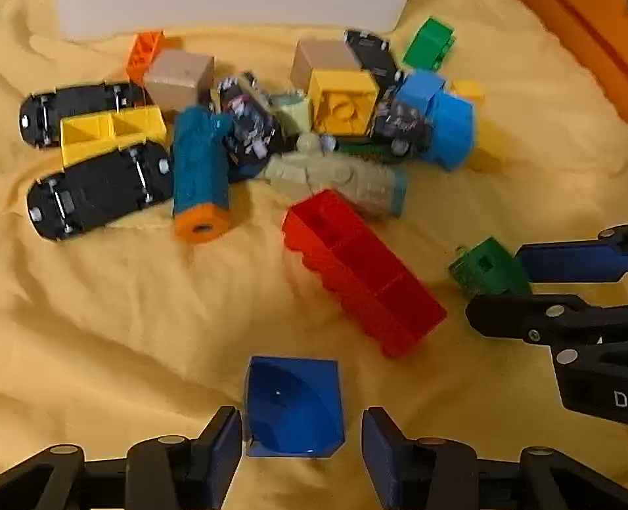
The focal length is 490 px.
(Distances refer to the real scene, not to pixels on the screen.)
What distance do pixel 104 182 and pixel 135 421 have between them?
0.338ft

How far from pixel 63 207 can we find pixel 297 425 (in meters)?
0.133

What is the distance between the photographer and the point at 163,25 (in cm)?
28.7

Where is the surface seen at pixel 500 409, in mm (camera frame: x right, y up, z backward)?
(81, -65, -193)

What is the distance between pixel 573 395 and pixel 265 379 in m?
0.104

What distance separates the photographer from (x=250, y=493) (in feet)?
0.507

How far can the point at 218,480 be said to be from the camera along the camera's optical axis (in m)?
0.098

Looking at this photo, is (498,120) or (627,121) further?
(627,121)

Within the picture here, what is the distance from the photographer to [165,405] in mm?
164

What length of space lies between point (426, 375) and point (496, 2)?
394 mm

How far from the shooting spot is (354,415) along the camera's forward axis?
179 mm

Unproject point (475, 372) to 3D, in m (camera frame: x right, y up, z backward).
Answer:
(0.071, -0.050, -0.200)

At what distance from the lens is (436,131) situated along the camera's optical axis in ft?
0.833

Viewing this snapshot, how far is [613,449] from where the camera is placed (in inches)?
7.42

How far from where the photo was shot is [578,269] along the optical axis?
0.193 m

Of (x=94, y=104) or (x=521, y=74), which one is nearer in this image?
(x=94, y=104)

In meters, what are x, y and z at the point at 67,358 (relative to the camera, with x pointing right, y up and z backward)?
(-0.092, -0.037, -0.163)

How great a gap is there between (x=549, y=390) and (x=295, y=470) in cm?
12.4

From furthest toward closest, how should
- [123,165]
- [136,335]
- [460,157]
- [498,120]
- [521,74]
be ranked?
[521,74] > [498,120] > [460,157] > [123,165] > [136,335]

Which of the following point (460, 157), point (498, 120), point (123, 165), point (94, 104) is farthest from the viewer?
point (498, 120)

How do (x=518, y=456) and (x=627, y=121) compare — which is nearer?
(x=518, y=456)

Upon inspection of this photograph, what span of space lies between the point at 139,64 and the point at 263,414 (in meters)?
0.202

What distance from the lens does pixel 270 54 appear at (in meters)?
0.292
